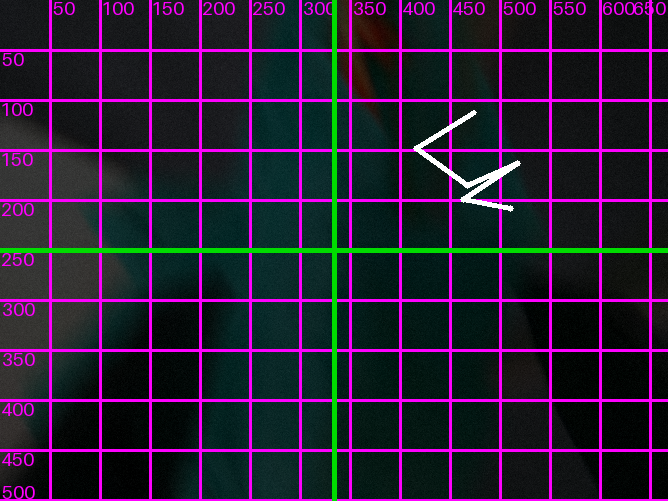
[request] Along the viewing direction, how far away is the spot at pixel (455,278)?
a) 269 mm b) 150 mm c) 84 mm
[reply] c) 84 mm
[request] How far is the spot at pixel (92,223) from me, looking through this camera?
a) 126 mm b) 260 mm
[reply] b) 260 mm
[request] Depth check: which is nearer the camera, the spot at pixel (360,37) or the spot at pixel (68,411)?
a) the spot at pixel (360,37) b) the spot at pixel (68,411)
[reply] b) the spot at pixel (68,411)
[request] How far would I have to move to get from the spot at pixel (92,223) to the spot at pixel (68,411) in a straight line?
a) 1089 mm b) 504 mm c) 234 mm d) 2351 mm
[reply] c) 234 mm
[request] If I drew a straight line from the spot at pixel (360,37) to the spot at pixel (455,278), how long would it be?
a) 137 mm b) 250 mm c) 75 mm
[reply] c) 75 mm
